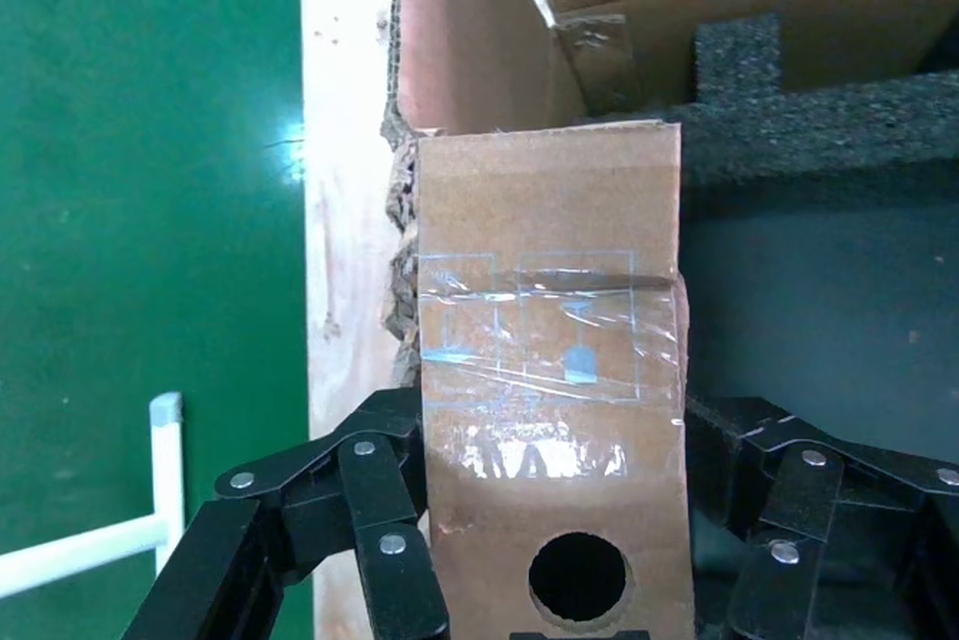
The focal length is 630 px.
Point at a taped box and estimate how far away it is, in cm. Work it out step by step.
Pixel: (552, 259)
Edge pixels: (421, 389), (687, 383)
Span in the image = √((687 − 421)² + (389 − 383)²) = 266 px
Actual span ≈ 5.6 cm
Distance from the camera = focal length × actual span / span in the image = 630 × 5.6 / 266 = 13.3 cm
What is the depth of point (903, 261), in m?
0.380
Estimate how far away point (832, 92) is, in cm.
30.2
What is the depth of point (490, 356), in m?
0.132
